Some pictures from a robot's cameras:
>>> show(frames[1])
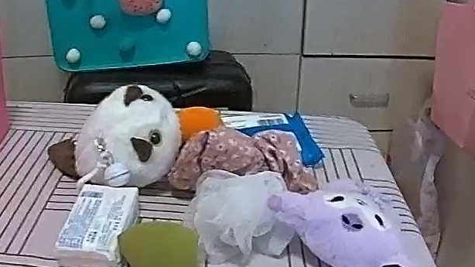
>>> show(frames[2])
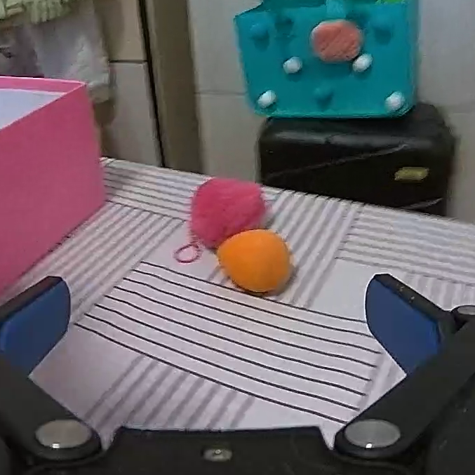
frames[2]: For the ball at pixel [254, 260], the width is 0.045m.
